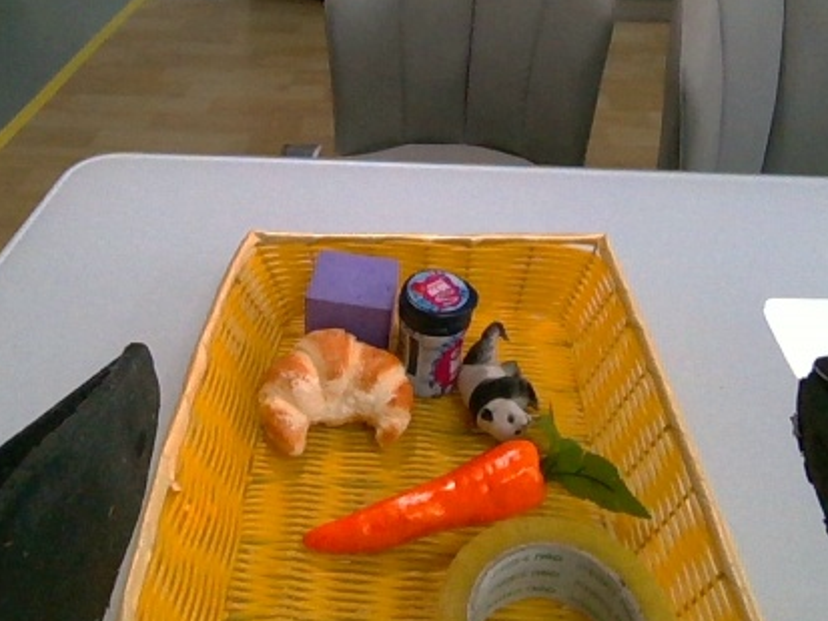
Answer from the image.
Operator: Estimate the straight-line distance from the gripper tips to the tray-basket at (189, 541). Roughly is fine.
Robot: 35 cm.
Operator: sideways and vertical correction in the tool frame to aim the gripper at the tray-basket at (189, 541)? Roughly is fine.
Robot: 11 cm left, 28 cm down.
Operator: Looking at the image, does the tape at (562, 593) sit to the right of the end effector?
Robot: Yes.
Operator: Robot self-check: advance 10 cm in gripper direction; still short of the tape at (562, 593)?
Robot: Yes.
